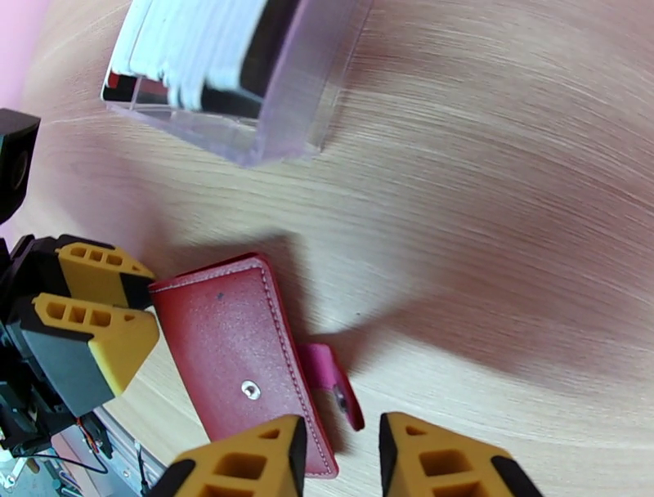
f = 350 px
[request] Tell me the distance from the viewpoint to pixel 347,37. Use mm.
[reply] 101
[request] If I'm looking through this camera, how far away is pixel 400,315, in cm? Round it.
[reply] 12
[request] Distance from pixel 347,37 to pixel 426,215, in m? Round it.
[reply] 0.07
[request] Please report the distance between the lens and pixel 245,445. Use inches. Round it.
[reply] 3
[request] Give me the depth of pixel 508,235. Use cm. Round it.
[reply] 10
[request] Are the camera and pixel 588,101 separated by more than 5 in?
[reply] no
